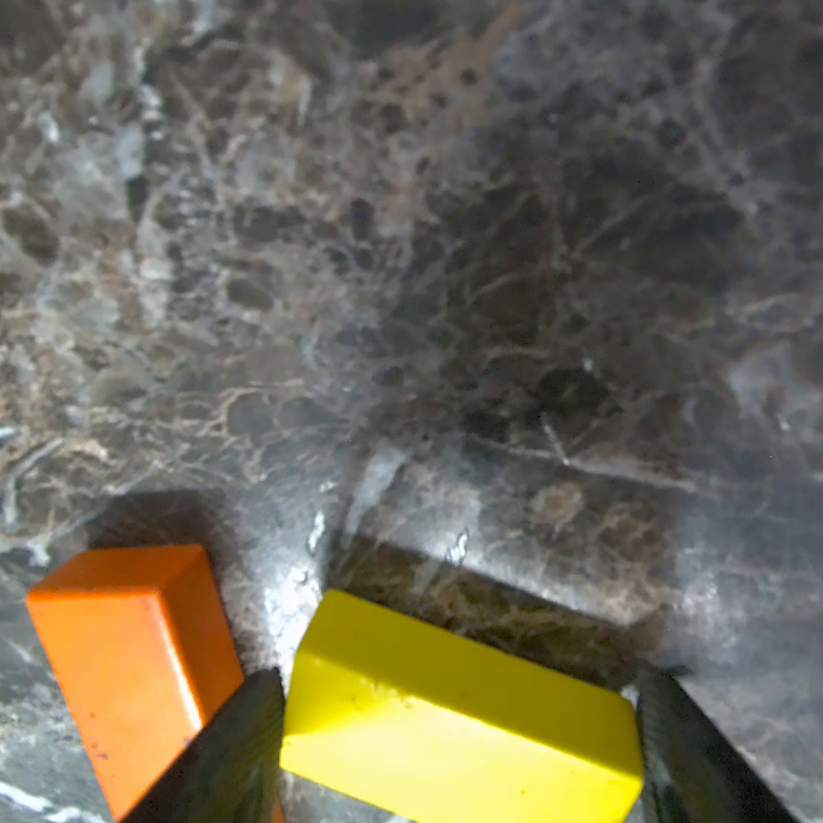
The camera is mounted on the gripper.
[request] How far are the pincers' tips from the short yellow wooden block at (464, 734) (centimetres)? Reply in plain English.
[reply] The short yellow wooden block at (464, 734) is 0.8 cm away.
